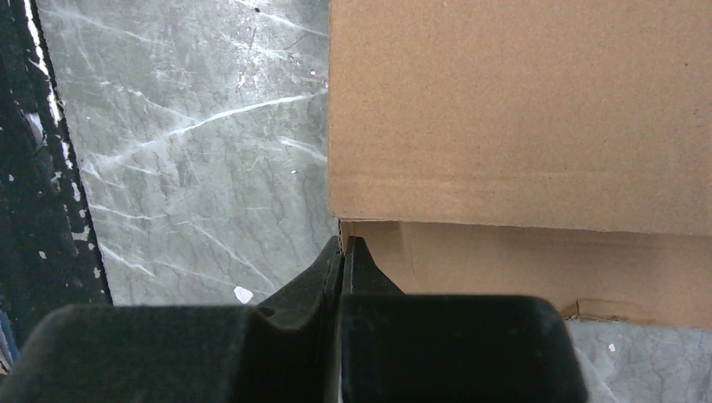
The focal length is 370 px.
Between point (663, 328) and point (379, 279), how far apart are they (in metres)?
0.161

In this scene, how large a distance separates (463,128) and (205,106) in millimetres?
122

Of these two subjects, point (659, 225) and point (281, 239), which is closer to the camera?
point (659, 225)

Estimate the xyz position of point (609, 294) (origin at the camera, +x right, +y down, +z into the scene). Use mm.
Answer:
(114, 44, 167)

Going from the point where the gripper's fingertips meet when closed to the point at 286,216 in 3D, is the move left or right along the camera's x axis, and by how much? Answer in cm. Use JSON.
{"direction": "left", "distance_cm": 3.0}

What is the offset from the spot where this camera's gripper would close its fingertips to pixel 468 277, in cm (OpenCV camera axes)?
(5.5, 1.8, 2.1)

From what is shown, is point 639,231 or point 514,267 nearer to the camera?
point 639,231

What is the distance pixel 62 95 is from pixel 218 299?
12.2 cm

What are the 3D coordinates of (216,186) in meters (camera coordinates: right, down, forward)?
(-0.070, -0.006, 0.173)

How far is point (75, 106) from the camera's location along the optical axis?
17.1cm

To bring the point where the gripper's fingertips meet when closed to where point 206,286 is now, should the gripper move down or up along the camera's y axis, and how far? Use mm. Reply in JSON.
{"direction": "down", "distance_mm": 26}

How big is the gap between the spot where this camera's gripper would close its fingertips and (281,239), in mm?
43

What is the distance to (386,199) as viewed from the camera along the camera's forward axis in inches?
4.01

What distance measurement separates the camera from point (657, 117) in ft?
0.309

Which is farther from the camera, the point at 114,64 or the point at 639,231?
the point at 114,64

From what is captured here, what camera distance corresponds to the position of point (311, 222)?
0.173 meters

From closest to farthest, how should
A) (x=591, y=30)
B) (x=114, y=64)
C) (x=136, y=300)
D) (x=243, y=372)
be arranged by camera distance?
(x=243, y=372) < (x=591, y=30) < (x=114, y=64) < (x=136, y=300)

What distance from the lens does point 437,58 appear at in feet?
0.318

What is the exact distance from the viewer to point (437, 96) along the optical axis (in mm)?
98

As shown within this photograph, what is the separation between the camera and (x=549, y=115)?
0.097m

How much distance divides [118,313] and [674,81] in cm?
12.6

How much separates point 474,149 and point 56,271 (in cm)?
21.8

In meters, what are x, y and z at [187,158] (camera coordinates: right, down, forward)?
(-0.083, -0.020, 0.172)

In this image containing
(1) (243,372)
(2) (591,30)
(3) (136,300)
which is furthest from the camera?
(3) (136,300)

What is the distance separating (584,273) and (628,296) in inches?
0.93

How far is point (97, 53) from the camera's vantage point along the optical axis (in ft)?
0.541

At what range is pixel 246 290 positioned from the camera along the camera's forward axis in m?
0.183
